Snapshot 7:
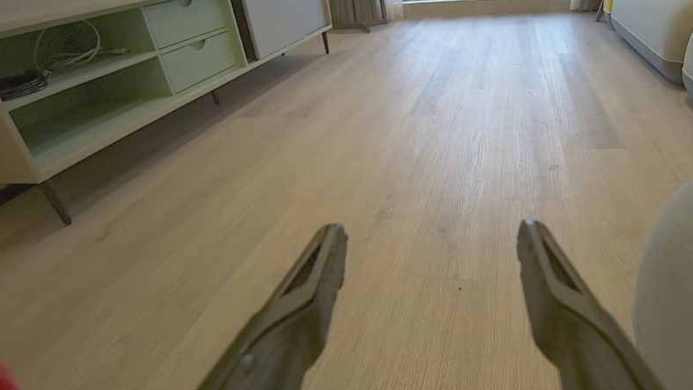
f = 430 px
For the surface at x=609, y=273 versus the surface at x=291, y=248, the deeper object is the surface at x=291, y=248.
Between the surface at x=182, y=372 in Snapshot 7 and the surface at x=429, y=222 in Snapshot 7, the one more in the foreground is the surface at x=182, y=372 in Snapshot 7.
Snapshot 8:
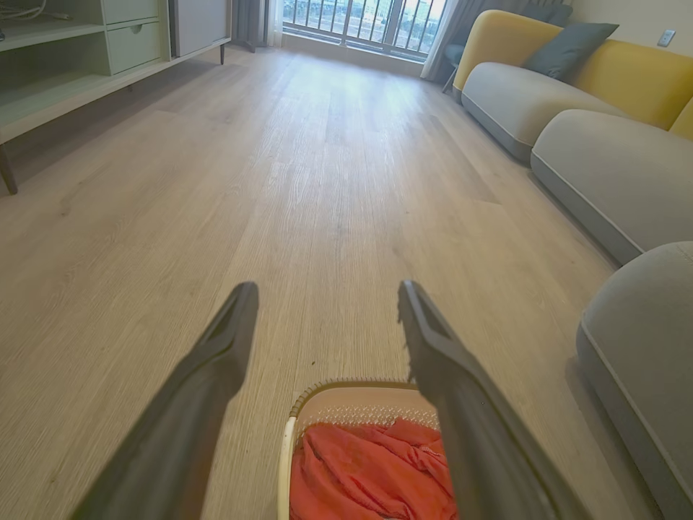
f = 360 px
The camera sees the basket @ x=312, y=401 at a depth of 0.455 m.
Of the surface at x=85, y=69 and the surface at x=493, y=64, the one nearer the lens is the surface at x=85, y=69.
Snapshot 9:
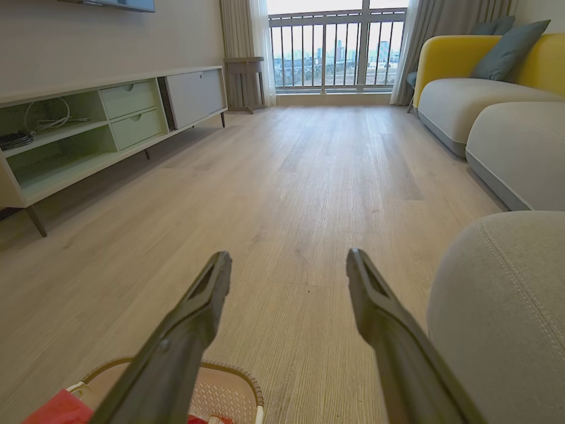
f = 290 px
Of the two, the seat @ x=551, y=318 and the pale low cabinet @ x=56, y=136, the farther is the pale low cabinet.
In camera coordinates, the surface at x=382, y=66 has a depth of 3.933 m.
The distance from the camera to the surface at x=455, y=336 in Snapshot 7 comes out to 0.728 m.
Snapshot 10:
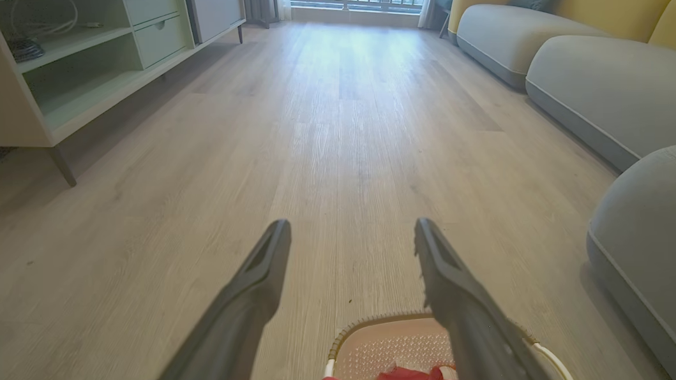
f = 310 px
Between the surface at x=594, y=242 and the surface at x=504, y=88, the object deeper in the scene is the surface at x=504, y=88.
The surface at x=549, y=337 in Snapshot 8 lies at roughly 0.854 m from the camera.
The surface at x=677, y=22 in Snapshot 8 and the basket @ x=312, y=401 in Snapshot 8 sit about 3.204 m from each other.
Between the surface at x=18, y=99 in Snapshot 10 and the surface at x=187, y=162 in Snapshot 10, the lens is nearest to the surface at x=18, y=99 in Snapshot 10.
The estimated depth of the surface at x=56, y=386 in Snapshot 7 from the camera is 0.825 m.
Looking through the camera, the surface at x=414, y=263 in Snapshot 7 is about 0.915 m away.
